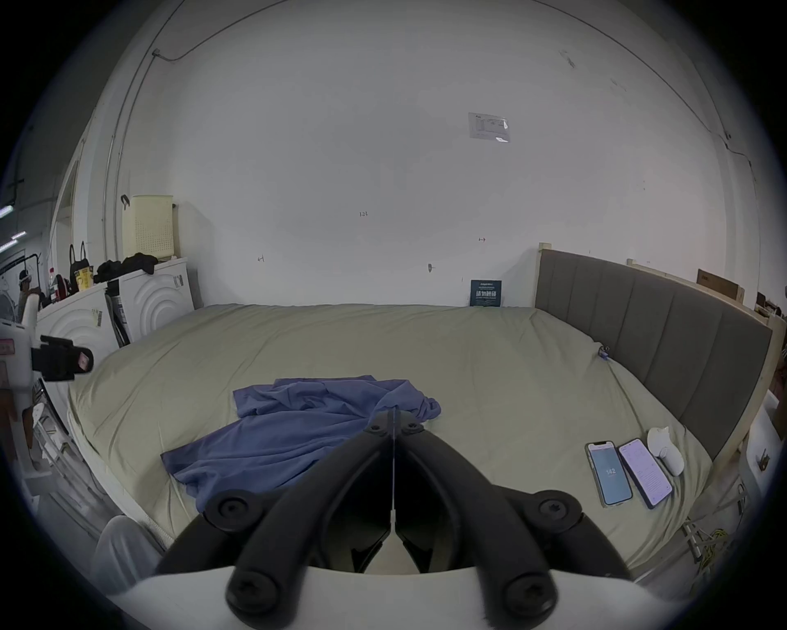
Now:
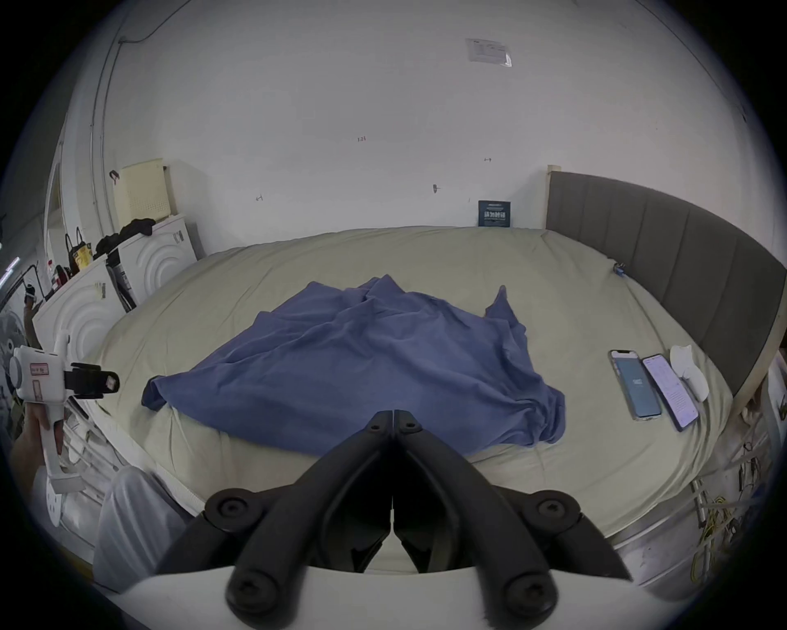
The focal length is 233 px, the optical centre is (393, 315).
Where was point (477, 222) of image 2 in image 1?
[469, 301]
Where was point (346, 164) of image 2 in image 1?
[346, 237]
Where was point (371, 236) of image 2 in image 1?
[365, 314]
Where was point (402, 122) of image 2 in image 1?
[403, 199]
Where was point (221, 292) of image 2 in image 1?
[217, 357]
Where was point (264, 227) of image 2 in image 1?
[263, 287]
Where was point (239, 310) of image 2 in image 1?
[234, 383]
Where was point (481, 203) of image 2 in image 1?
[473, 282]
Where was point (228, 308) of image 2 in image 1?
[223, 378]
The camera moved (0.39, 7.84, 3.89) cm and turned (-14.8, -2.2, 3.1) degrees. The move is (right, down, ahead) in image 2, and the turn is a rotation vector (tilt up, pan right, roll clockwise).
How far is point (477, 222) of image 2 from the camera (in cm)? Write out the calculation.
Same point in image 1: (469, 301)
Lens distortion: too large to triangulate
Depth by eye ≈ 111.8 cm
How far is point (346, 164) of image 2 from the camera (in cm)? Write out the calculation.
Same point in image 1: (346, 237)
Lens distortion: too large to triangulate
Depth by eye ≈ 100.2 cm
